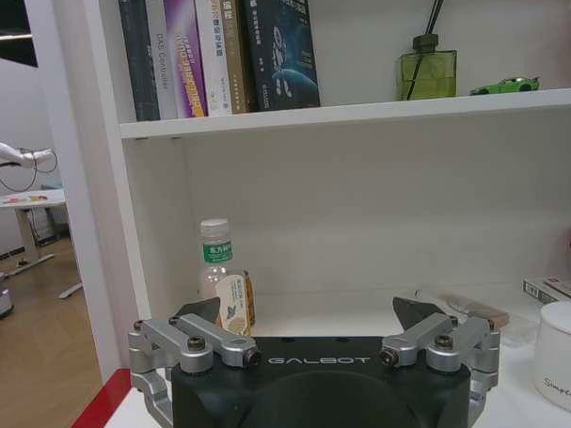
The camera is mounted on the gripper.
larger camera distance pixel (x=251, y=324) or pixel (x=54, y=245): Pixel (x=54, y=245).
depth at pixel (x=519, y=45): 63.6 centimeters.
estimated depth of pixel (x=30, y=137): 411.1 centimeters.
depth diff pixel (x=68, y=305) - pixel (x=66, y=187): 203.1 centimeters.
pixel (x=147, y=113) depth from viewpoint: 52.9 centimeters.
